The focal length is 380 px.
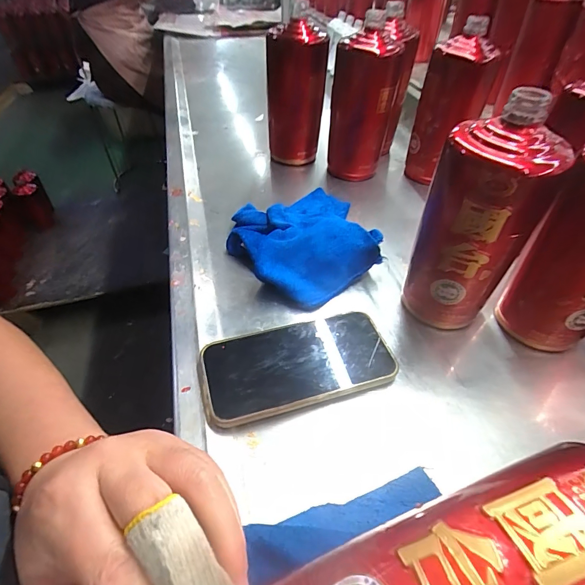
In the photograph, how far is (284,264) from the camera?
380mm

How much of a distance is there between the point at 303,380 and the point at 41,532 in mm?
196

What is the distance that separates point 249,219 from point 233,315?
4.95 inches

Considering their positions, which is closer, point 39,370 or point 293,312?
point 39,370

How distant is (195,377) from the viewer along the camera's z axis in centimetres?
31.2

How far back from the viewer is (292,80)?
513mm

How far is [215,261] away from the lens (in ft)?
1.384

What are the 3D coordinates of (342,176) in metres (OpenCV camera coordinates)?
(0.073, -0.171, 0.551)

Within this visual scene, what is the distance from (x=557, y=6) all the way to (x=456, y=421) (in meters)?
0.565

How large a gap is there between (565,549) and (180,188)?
50.6cm

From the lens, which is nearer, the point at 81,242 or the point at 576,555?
the point at 576,555

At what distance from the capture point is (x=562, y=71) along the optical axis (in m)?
0.507

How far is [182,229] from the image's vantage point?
0.451 metres

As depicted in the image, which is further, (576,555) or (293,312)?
(293,312)

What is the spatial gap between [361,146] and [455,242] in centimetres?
30.9

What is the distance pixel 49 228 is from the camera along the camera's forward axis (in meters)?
1.303

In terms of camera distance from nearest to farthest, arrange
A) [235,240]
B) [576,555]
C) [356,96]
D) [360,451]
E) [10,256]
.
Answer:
[576,555] → [360,451] → [235,240] → [356,96] → [10,256]

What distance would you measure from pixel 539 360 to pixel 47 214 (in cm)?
151.7

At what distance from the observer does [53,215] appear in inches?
53.42

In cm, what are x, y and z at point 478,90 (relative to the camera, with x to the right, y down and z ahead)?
(22.7, -24.7, 45.8)

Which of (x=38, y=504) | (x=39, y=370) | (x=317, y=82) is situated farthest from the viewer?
(x=317, y=82)

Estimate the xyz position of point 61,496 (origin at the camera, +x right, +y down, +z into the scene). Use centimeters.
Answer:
(-9.2, 8.1, 14.9)

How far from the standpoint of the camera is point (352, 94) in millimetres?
615
